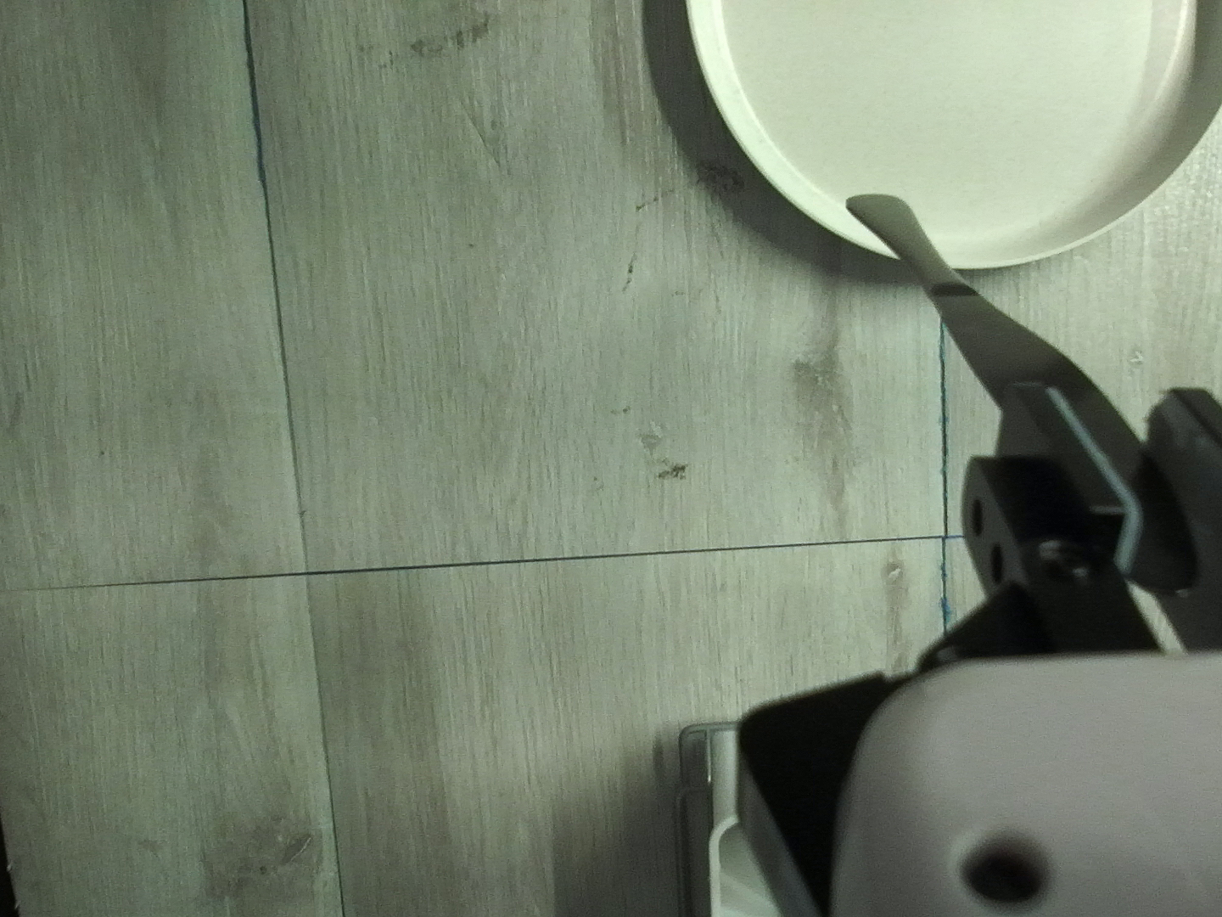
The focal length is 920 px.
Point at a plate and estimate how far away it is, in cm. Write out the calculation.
Pixel: (969, 102)
Edge pixels: (733, 134), (1202, 134)
Size in pixels = 1202 - 733 = 469 px
Actual size ~ 21.1 cm
Depth = focal length * actual size / size in pixels = 920 * 21.1 / 469 = 41.4 cm
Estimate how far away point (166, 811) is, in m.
0.449
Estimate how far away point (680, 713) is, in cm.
45.5
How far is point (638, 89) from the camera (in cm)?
41.5
